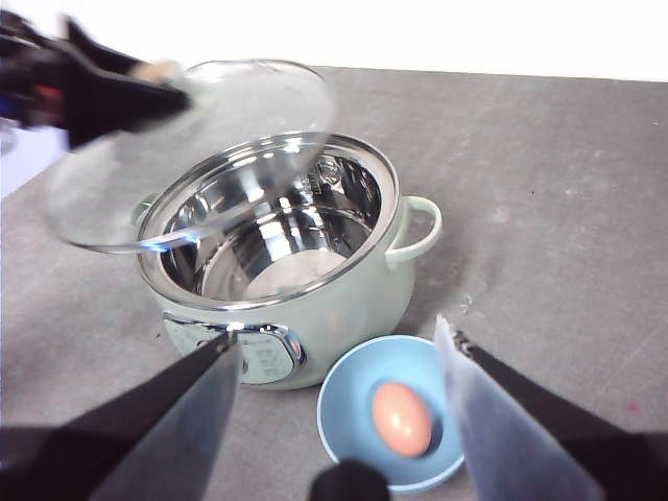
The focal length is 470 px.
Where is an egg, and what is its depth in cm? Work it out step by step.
Pixel: (402, 419)
Edge pixels: (376, 430), (426, 409)
Size in the image = √((426 - 376)² + (430 - 409)²) = 54 px
True size ≈ 4.2 cm
Distance from the camera = focal length × true size / size in the image = 470 × 4.2 / 54 = 36.6 cm
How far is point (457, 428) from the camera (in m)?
0.117
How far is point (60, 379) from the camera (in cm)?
48.6
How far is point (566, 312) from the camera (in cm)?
44.2
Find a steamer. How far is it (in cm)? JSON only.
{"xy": [314, 303], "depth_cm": 34.8}
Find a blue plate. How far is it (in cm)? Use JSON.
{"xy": [350, 391], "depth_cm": 38.8}
